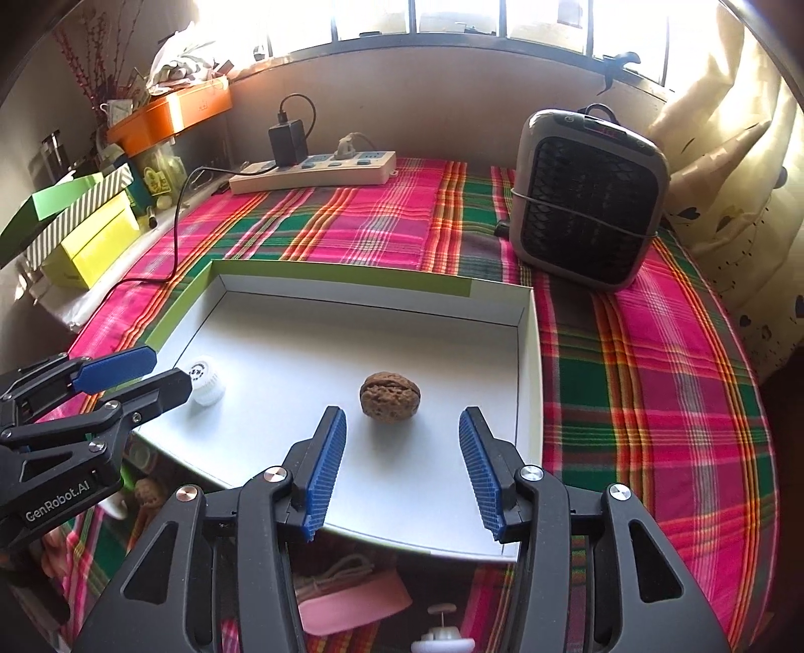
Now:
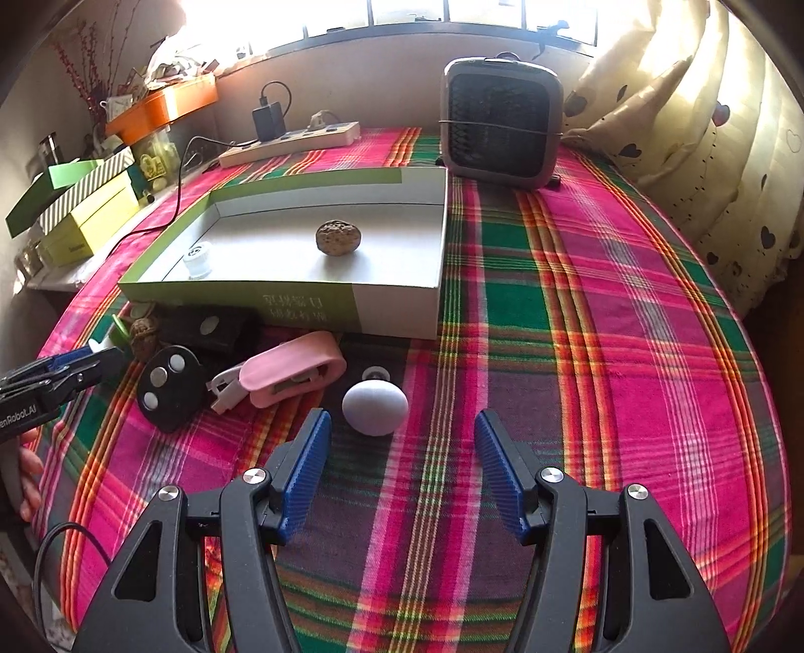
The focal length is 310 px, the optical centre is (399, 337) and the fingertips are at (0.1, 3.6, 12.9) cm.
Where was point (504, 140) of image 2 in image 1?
[592, 236]
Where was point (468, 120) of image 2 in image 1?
[552, 202]
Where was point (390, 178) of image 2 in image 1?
[453, 289]
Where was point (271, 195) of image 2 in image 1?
[291, 281]
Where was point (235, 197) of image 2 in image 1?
[245, 274]
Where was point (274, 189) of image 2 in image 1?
[295, 273]
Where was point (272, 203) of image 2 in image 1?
[292, 290]
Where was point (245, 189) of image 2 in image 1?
[257, 265]
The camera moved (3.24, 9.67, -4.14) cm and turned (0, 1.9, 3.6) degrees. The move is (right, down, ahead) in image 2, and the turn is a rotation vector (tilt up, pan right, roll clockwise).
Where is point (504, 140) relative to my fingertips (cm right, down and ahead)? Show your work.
Match in image 1: (592, 236)
Lens distortion: too large to triangulate
Depth ≈ 22.7 cm
Right of the camera ≈ 9.5 cm
Down from the camera ≈ -17.8 cm
Offset = (right, down, depth) − fingertips = (9.5, -17.8, 22.7) − (0.1, 3.6, 12.9) = (9.4, -21.4, 9.8) cm
Between the fingers? no
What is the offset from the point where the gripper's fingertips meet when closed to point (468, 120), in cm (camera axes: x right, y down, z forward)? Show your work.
Match in image 1: (552, 202)
Lens distortion: too large to triangulate
Depth ≈ 22.8 cm
Right of the camera ≈ 6.3 cm
Down from the camera ≈ -19.8 cm
Offset = (right, down, depth) − fingertips = (6.3, -19.8, 22.8) − (0.1, 3.6, 12.9) = (6.2, -23.4, 9.9) cm
Between the fingers? no
